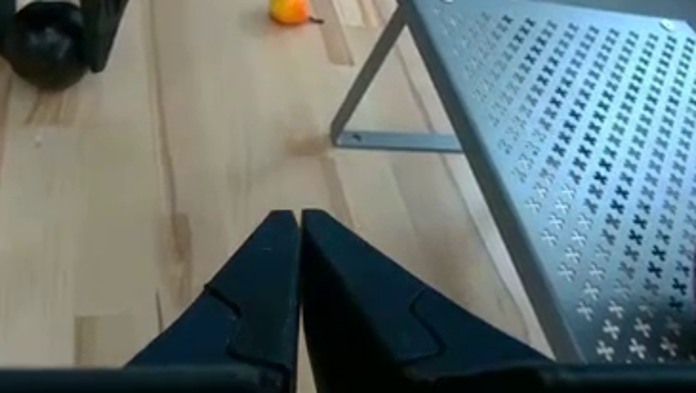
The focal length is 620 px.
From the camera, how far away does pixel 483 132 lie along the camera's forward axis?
0.993 feet

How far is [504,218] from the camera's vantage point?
0.283 meters

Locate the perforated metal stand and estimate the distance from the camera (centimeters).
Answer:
[601, 142], 33.2 centimeters

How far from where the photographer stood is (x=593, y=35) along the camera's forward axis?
0.393 metres

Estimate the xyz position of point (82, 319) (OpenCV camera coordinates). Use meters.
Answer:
(-0.138, 0.065, 0.314)

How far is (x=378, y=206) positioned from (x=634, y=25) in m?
0.200

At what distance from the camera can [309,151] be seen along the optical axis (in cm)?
44.1

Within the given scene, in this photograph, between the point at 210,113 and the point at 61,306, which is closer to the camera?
the point at 61,306

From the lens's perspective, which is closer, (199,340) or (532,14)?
(199,340)

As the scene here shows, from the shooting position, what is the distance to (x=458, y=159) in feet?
1.614

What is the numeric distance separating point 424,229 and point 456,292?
1.83 inches

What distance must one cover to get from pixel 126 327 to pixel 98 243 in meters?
0.052

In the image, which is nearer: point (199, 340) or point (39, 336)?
point (199, 340)

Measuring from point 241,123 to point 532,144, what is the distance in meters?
0.204

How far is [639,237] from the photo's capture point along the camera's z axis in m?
0.300

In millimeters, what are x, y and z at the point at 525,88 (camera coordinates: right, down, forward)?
(90, -57, 336)

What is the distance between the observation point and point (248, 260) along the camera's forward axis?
8.4 cm

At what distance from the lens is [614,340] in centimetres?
25.8
